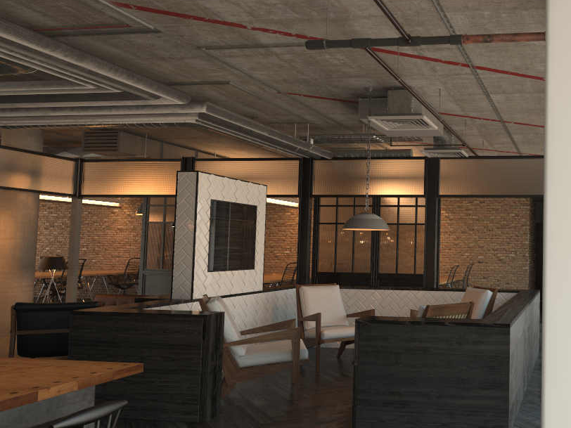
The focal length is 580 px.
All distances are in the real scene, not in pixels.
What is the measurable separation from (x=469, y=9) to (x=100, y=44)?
3358 millimetres

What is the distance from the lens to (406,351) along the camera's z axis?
14.0ft

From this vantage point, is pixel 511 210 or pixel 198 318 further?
pixel 511 210

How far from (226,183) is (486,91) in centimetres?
301

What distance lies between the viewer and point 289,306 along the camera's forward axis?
8268mm

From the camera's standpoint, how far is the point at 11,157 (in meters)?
10.2

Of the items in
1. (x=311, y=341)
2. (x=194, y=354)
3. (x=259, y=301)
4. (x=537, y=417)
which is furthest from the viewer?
(x=259, y=301)

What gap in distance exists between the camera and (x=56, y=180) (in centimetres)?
1086

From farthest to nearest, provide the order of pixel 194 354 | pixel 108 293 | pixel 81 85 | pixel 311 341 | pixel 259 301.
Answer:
pixel 108 293 > pixel 259 301 > pixel 311 341 > pixel 81 85 > pixel 194 354

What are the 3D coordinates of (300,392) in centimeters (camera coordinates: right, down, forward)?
(15, 167, 576)

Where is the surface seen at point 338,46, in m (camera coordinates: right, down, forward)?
(0.35, -1.16, 4.18)

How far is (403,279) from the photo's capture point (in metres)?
9.65

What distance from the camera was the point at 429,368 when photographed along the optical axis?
13.7 ft

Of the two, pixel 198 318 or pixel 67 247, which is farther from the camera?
pixel 67 247

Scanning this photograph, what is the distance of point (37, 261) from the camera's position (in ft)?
58.7

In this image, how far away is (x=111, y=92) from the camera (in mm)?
6285

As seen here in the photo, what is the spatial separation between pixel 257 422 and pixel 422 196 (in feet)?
15.1

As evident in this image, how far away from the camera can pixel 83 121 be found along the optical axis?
7.78m

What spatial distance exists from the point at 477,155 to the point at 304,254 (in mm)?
3006

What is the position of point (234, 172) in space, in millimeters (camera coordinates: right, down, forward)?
(-731, -646, 9952)

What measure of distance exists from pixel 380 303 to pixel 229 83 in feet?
11.0

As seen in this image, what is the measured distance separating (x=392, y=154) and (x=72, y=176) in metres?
5.12

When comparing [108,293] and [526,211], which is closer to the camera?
[526,211]
